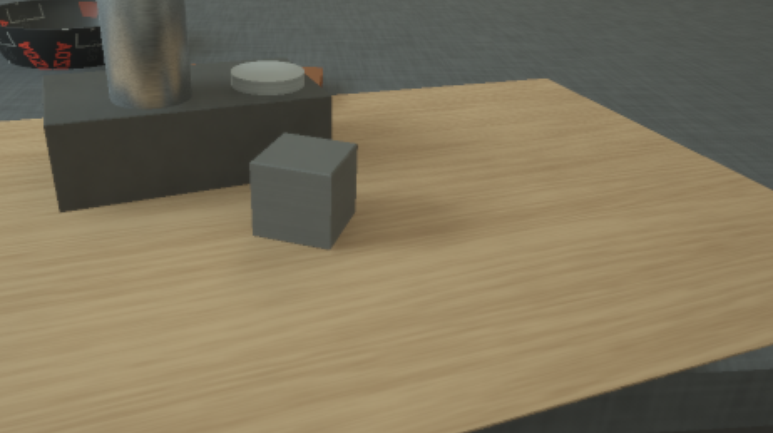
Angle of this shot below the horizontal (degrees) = 29
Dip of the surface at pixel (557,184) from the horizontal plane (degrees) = 0
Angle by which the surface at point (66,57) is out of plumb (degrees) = 26
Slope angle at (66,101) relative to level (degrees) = 0
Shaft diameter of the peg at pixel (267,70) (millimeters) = 35
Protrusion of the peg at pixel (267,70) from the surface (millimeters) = 6
